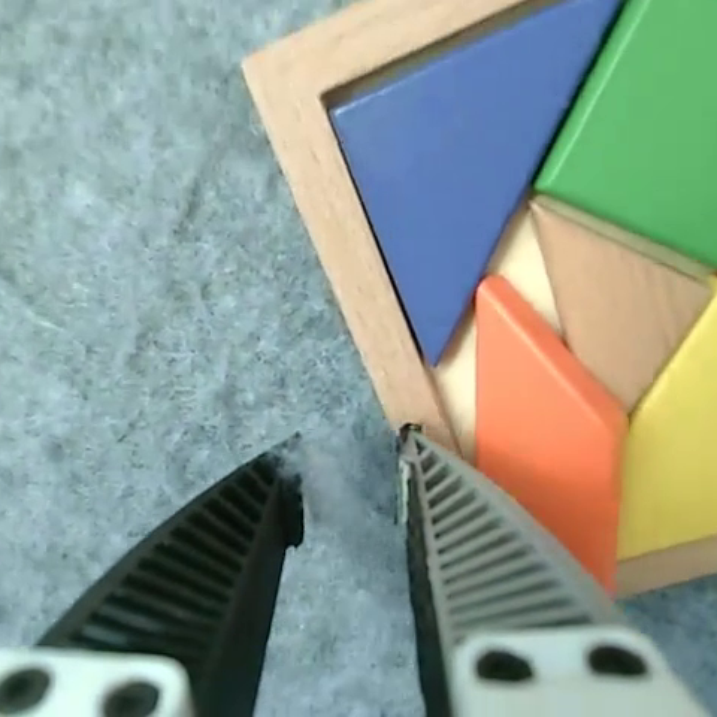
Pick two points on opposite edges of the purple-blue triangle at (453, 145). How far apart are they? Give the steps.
Physical size ≈ 3.2 cm
Endpoints: (353, 94), (529, 184)
Size in pixels = √((529 − 353)² + (184 − 94)²) = 198 px
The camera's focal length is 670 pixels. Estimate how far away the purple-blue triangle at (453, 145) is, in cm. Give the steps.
Distance from the camera = focal length × physical size / size in pixels = 670 × 3.2 / 198 = 10.8 cm
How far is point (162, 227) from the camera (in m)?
0.13
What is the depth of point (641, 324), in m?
0.12
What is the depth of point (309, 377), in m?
0.13
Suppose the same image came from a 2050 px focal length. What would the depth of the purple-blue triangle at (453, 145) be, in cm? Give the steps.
Distance from the camera = focal length × physical size / size in pixels = 2050 × 3.2 / 198 = 33.1 cm
